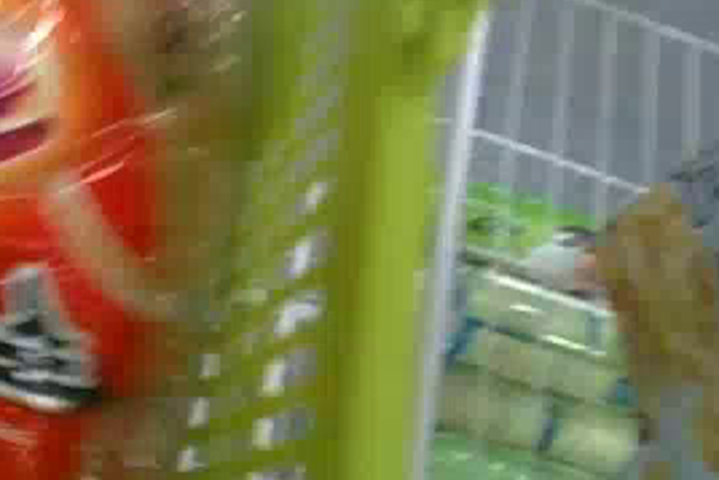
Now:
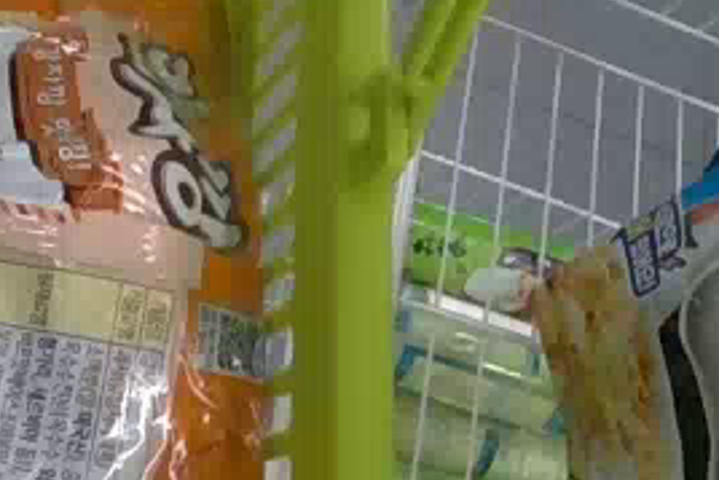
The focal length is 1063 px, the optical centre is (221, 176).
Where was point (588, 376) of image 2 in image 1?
[651, 311]
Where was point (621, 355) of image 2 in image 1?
[682, 286]
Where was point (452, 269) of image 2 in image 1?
[509, 247]
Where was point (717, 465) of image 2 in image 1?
out of view
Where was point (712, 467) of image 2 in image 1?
out of view
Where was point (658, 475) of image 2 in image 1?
out of view
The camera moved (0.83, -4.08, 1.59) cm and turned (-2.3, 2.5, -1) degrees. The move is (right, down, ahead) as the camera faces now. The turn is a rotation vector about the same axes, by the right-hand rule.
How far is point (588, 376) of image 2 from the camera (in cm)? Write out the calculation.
In image 1: (651, 311)
Lens distortion: small
Without the rotation = (651, 311) rotated by (2.3, -2.5, 1) degrees = (594, 273)
Disparity in y = 273 - 376 = -103 px
Pixels from centre = 273 - 176 = 97 px
Depth = (focal length * move down - pixels from centre * move ahead) / disparity = (1063 * (-4.08) - 97 * 1.59) / (-103) = (-4337.04 - 154.23) / (-103) = -4491.27 / (-103) = 43.6 cm
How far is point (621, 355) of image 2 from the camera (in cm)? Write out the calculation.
In image 1: (682, 286)
Lens distortion: small
Without the rotation = (682, 286) rotated by (2.3, -2.5, 1) degrees = (625, 249)
Disparity in y = 249 - 355 = -106 px
Pixels from centre = 249 - 176 = 73 px
Depth = (focal length * move down - pixels from centre * move ahead) / disparity = (1063 * (-4.08) - 73 * 1.59) / (-106) = (-4337.04 - 116.07) / (-106) = -4453.11 / (-106) = 42.0 cm
